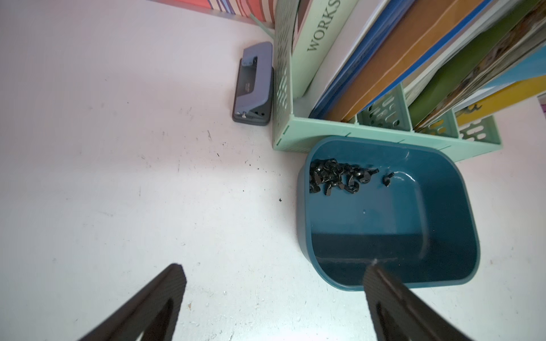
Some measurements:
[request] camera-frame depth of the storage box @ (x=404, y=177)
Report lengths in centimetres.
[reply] Around 32.5 cm.
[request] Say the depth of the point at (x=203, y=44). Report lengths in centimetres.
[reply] Around 31.1 cm.
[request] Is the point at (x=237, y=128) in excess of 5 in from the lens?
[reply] Yes.
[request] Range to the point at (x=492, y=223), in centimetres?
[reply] Around 35.0 cm.
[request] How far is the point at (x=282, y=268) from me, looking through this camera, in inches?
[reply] Around 9.8 in.
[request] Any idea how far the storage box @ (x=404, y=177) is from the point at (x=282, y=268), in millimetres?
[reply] Around 249 mm.
